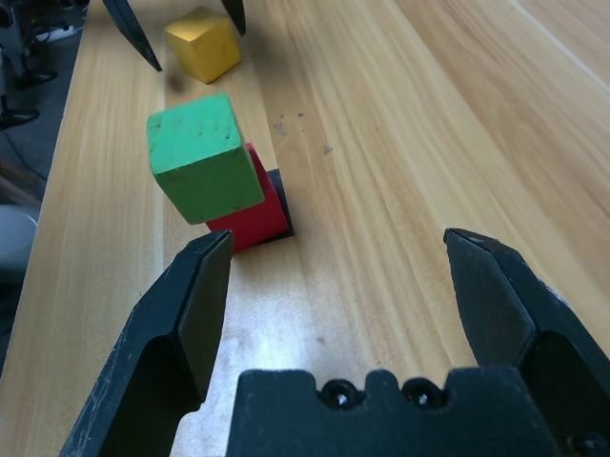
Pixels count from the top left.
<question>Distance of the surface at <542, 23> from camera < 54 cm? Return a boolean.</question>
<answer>true</answer>
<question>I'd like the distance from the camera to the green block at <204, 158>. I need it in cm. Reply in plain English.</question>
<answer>From where the picture was taken, the green block at <204, 158> is about 15.9 cm away.</answer>
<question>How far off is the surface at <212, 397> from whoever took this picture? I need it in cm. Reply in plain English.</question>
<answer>The distance from the camera to the surface at <212, 397> is 17.8 cm.</answer>
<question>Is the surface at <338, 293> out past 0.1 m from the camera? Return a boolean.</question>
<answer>true</answer>
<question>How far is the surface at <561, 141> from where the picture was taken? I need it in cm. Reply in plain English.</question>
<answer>Measured from the camera, the surface at <561, 141> is 22.8 cm away.</answer>
